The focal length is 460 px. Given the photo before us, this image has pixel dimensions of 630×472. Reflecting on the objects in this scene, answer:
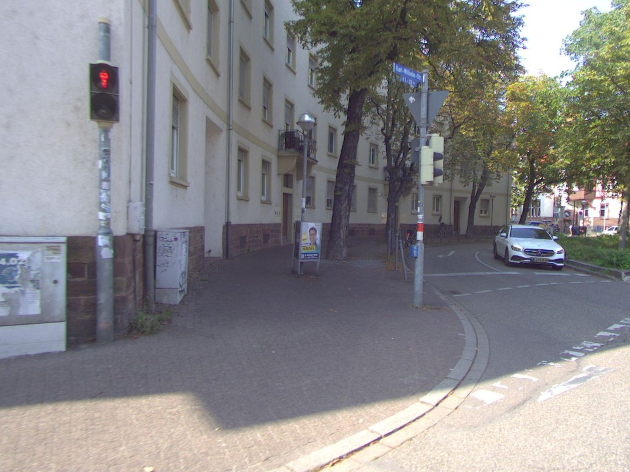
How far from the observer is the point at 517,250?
50.7 feet

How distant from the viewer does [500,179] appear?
3615cm

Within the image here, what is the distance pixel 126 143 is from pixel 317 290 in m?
4.68

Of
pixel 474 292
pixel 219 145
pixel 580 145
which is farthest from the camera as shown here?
pixel 580 145

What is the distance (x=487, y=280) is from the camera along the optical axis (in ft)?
38.9

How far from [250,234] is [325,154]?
10.9m

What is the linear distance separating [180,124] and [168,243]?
324 cm

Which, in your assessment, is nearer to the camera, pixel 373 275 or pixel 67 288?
pixel 67 288

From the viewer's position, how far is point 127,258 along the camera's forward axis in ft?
17.2

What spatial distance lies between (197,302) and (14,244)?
287cm

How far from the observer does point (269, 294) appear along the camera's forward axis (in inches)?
313

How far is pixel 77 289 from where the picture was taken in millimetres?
4945

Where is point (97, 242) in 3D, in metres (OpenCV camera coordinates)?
(-2.31, 0.06, 4.97)

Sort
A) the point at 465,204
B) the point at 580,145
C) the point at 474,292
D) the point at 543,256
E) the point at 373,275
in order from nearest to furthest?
the point at 474,292, the point at 373,275, the point at 543,256, the point at 580,145, the point at 465,204

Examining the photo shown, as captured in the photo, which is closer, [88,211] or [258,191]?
[88,211]

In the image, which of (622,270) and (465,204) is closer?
(622,270)

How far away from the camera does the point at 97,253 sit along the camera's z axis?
496cm

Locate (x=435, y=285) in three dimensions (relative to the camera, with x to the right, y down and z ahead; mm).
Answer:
(2970, 1163, 11135)

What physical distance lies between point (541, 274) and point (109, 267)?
12.1 metres

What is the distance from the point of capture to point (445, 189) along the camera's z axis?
3926 centimetres

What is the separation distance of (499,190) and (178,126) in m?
39.7

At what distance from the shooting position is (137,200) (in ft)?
19.2

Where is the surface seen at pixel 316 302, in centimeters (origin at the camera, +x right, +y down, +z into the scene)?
(3, 108, 774)
